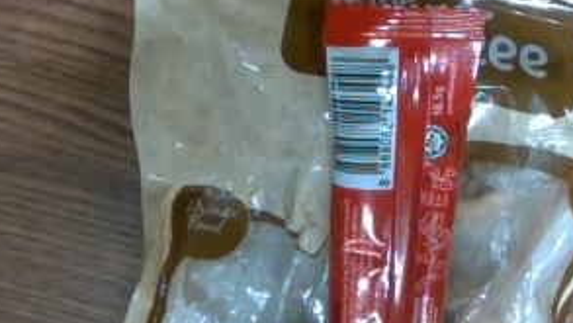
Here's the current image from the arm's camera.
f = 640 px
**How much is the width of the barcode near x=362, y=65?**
1.4 centimetres.

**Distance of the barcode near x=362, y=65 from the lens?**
13.8 centimetres.

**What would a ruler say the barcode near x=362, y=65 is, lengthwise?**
3.2 centimetres.

